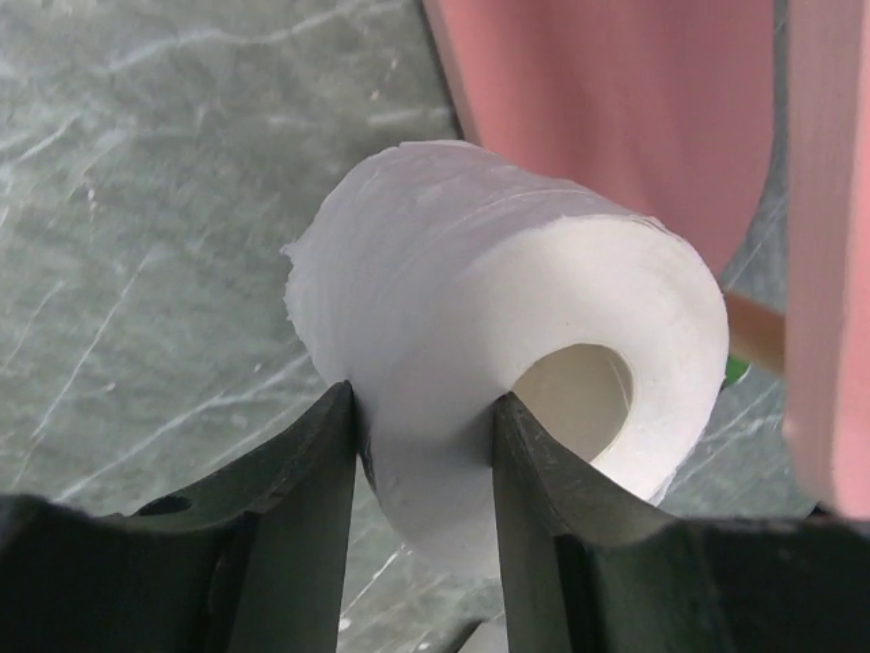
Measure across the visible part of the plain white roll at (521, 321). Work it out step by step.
Real size ≈ 8.4 cm
Endpoints: (359, 403), (683, 241)
Size in pixels = √((683 − 359)² + (403 − 241)²) = 362 px
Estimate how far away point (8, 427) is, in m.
0.242
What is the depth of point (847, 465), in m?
0.163
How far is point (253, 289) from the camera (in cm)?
26.6
